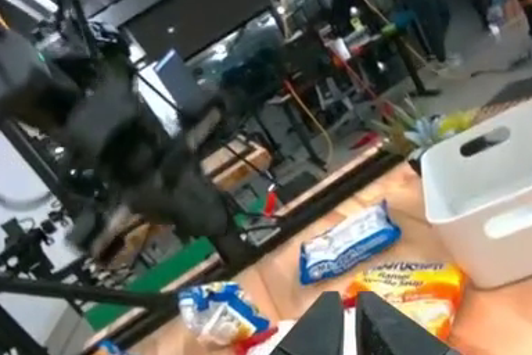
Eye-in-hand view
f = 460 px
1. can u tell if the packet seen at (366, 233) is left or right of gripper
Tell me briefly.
Hmm, right.
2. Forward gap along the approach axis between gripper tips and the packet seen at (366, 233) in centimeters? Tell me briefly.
Approx. 42.5 cm.
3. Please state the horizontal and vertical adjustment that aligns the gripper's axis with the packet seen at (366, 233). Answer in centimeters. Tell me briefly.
The gripper should go 5.2 cm right and 13.1 cm down.
